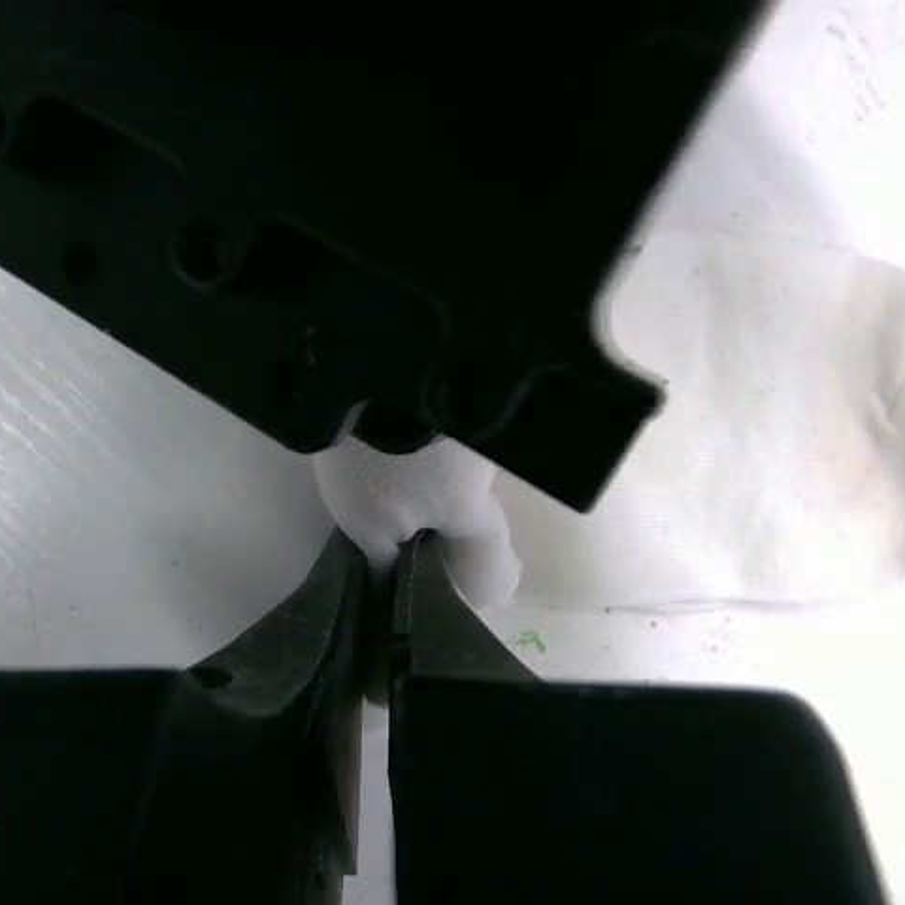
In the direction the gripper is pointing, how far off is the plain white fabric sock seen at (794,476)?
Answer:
3.0 centimeters
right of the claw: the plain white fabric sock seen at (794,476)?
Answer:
yes
